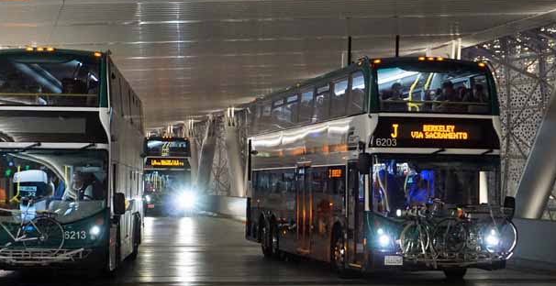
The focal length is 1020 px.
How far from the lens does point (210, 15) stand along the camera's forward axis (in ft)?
84.3

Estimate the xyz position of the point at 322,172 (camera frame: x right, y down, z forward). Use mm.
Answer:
(874, 586, 20099)

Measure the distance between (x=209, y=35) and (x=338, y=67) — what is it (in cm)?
1014

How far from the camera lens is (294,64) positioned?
37427mm

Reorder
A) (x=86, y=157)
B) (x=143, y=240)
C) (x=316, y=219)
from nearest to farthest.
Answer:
(x=86, y=157) < (x=316, y=219) < (x=143, y=240)

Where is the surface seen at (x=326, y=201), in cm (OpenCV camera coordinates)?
(93, 113, 1977)

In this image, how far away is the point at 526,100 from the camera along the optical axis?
36.0 metres

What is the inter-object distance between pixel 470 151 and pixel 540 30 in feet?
57.0

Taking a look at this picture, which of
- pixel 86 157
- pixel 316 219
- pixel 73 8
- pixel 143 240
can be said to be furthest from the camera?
pixel 143 240

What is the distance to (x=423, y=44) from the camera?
31725 mm

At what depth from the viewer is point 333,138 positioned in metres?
19.4

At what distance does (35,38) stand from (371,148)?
15.7 meters

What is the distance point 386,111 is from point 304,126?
14.2ft

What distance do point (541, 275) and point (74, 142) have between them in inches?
376

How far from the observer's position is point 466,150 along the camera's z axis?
17.6 m

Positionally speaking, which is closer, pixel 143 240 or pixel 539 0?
pixel 539 0

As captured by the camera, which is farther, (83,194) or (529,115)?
(529,115)

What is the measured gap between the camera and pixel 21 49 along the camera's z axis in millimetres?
17676

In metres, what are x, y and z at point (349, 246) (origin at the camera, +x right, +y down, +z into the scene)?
(1.27, 1.84, 18.27)

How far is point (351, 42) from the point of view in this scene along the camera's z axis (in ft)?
102

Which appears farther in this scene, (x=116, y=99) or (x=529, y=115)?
(x=529, y=115)

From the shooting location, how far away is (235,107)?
5834 cm

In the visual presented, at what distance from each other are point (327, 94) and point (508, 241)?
481cm
